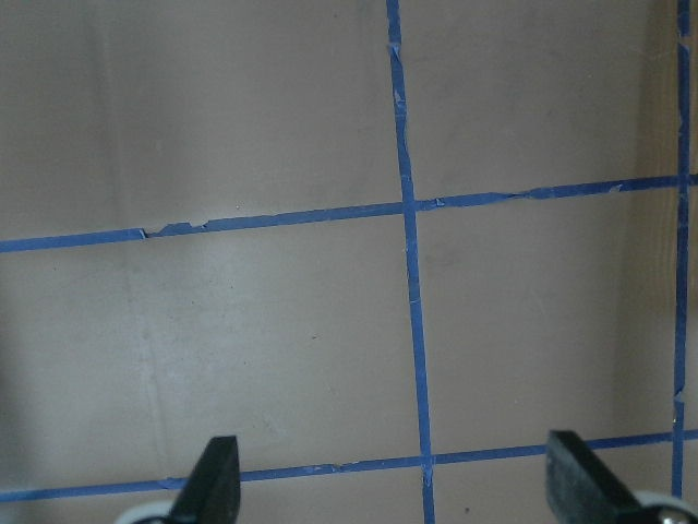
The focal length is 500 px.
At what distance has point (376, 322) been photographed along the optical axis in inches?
17.81

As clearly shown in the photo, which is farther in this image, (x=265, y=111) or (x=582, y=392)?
(x=582, y=392)

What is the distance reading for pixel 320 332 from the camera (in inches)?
17.86

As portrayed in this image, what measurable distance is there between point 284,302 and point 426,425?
0.574ft

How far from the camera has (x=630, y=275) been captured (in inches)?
17.54

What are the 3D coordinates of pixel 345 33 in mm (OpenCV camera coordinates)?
(-9, -184, 411)

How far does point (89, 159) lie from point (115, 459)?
27.7cm

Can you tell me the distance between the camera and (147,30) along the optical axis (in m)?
0.410

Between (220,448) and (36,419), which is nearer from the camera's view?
(220,448)

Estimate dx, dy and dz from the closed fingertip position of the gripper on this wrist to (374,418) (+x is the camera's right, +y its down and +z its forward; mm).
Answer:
(7, 88, 308)

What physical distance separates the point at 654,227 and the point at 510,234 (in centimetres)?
12.6

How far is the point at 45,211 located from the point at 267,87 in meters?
0.221

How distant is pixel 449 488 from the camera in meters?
0.480

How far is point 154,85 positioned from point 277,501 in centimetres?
39.3

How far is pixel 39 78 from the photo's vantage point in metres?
0.417

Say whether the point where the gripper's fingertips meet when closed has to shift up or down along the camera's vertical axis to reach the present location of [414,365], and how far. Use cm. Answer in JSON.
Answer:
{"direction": "down", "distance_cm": 3.7}

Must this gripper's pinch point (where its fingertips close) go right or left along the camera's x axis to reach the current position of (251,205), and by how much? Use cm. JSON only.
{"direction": "left", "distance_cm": 10.1}

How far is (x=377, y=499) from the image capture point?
1.582 ft

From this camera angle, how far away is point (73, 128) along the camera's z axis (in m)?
0.424

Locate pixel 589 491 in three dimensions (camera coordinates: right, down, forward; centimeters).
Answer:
(5.5, 5.5, 11.9)

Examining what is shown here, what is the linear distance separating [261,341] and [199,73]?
23.5 cm

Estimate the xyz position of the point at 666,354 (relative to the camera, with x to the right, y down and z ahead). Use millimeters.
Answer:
(284, 87, 458)

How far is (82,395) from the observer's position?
46.4 centimetres

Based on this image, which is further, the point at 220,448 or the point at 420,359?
the point at 420,359

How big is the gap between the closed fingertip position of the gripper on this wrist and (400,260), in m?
0.291

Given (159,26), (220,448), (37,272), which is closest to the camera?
(220,448)

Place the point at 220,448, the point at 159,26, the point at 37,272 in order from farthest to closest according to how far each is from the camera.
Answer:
the point at 37,272 → the point at 159,26 → the point at 220,448
